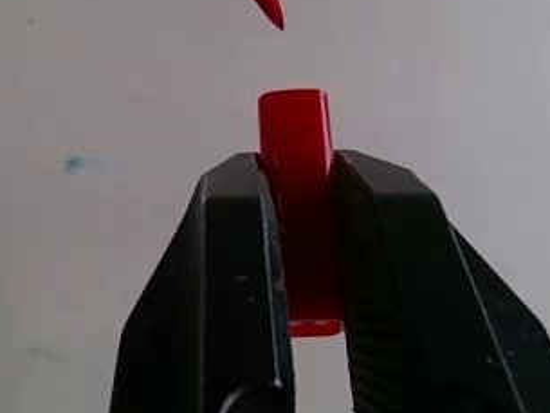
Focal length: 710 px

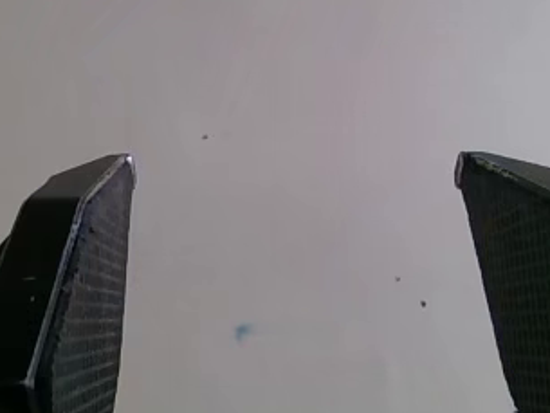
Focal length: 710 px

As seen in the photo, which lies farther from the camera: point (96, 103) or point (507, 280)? point (96, 103)
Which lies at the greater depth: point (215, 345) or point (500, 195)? point (215, 345)
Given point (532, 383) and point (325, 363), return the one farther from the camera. point (325, 363)
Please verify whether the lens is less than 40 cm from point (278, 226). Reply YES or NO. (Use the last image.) YES
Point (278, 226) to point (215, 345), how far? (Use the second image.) 3.8 cm
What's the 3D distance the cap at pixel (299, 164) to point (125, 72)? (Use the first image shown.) 9.7 cm
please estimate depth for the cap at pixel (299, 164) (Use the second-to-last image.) 9.4 cm
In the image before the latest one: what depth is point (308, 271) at 9.3 cm
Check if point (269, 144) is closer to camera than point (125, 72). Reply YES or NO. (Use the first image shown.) YES
